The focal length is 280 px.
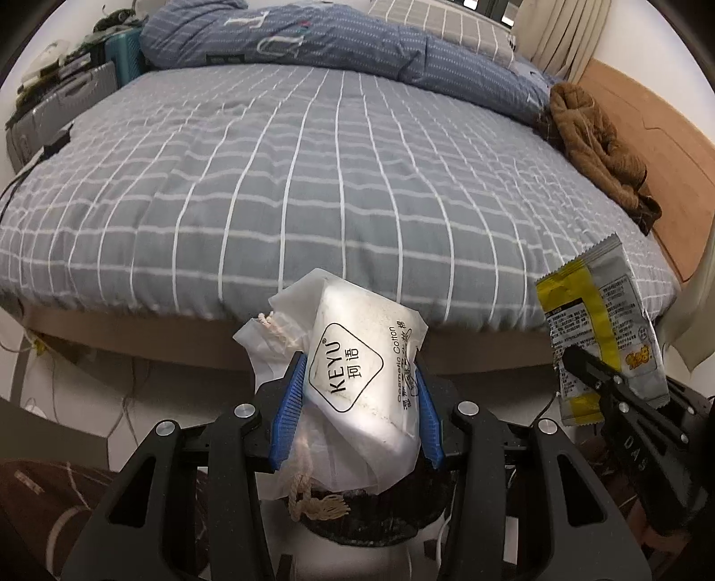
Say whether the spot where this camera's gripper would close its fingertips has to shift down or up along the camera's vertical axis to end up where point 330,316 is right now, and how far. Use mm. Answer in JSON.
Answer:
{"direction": "up", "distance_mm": 27}

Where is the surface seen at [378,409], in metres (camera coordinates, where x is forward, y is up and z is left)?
(0.082, -0.037, -0.007)

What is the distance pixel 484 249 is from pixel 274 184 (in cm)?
20.5

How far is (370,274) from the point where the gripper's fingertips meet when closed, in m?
0.101

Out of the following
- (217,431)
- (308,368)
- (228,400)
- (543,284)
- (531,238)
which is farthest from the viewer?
(228,400)

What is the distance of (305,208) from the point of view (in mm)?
220

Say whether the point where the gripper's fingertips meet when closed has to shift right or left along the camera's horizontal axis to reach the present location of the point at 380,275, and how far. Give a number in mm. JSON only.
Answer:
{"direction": "right", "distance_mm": 21}

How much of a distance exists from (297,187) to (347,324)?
18.0cm

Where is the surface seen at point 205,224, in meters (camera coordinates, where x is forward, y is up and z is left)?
(0.198, 0.057, 0.123)

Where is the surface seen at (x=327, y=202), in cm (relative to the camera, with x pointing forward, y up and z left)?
(22.6, 7.8, 2.3)

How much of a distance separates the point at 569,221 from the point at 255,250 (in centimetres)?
47.7

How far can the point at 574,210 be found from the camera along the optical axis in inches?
15.40

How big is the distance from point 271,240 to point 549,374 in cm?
98.3

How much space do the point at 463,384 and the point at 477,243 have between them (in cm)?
57.5

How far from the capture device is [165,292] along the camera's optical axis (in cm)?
19.4

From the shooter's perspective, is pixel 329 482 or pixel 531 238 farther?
pixel 531 238

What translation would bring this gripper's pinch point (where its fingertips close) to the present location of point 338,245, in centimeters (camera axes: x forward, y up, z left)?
(8.3, 7.3, 1.3)

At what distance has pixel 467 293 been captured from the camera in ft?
0.762

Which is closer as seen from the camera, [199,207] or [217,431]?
[217,431]

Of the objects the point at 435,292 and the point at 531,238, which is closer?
the point at 435,292

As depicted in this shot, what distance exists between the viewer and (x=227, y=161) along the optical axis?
0.240 m

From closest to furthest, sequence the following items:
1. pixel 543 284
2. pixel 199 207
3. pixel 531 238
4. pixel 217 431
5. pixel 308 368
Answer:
pixel 217 431, pixel 308 368, pixel 543 284, pixel 199 207, pixel 531 238

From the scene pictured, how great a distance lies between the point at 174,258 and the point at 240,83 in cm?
55.7

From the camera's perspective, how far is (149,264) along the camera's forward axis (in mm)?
186

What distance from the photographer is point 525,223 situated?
283 millimetres

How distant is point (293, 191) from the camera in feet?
0.749

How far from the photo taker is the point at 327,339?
3.69 inches
